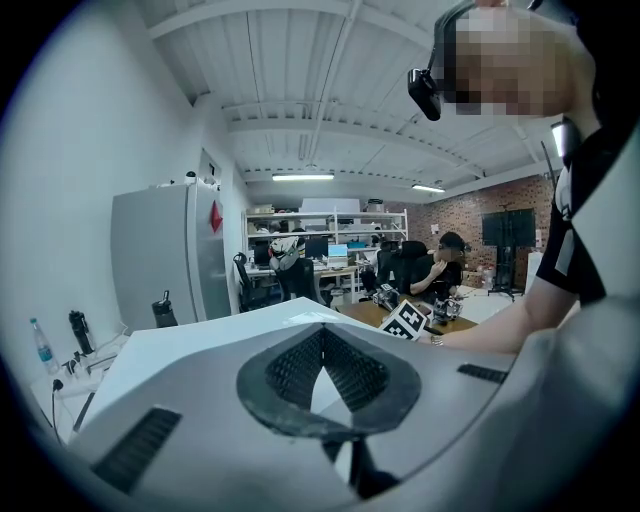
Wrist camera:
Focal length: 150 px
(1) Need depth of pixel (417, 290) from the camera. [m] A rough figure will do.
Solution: 1.25m
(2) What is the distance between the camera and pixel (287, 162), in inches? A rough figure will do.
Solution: 113in
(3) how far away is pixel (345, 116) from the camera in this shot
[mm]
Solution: 1663mm
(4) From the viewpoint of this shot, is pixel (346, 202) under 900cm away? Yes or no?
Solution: yes
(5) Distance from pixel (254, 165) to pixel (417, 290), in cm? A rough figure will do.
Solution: 356cm
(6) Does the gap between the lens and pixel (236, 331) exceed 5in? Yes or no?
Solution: yes
